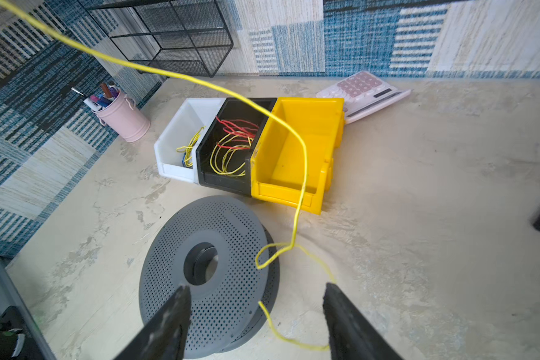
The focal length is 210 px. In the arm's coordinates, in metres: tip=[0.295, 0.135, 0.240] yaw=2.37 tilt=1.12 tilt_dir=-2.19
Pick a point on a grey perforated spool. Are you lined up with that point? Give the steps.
Grey perforated spool: at (221, 223)
Where the gripper would land if lowered vertically: (309, 325)
Gap right in the image ≈ -0.104 m
Gap up in the image ≈ 0.122 m
Image right, in the arm's axes = (cos(yaw), sin(yaw)) = (cos(2.37), sin(2.37)) = (-0.717, 0.697)
Image up, in the arm's axes = (-sin(yaw), cos(yaw)) = (-0.697, -0.717)
Move = gap right × image right + gap up × image up = -0.104 × (-0.717, 0.697) + 0.122 × (-0.697, -0.717) = (-0.010, -0.160) m
New position = tip + move = (0.295, 0.135) + (-0.010, -0.160) = (0.285, -0.025) m
Distance to move = √((-0.010)² + (-0.160)²) = 0.160 m
Lined up (within 0.02 m)? 0.160 ≥ 0.02, so no
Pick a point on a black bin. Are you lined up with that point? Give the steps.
Black bin: at (221, 177)
Where the gripper would land if lowered vertically: (309, 325)
Gap right in the image ≈ -0.123 m
Gap up in the image ≈ 0.218 m
Image right, in the arm's axes = (cos(yaw), sin(yaw)) = (cos(2.37), sin(2.37)) = (-0.717, 0.697)
Image up, in the arm's axes = (-sin(yaw), cos(yaw)) = (-0.697, -0.717)
Move = gap right × image right + gap up × image up = -0.123 × (-0.717, 0.697) + 0.218 × (-0.697, -0.717) = (-0.064, -0.242) m
New position = tip + move = (0.295, 0.135) + (-0.064, -0.242) = (0.231, -0.107) m
Distance to move = √((-0.064)² + (-0.242)²) = 0.250 m
Lined up (within 0.02 m)? 0.250 ≥ 0.02, so no
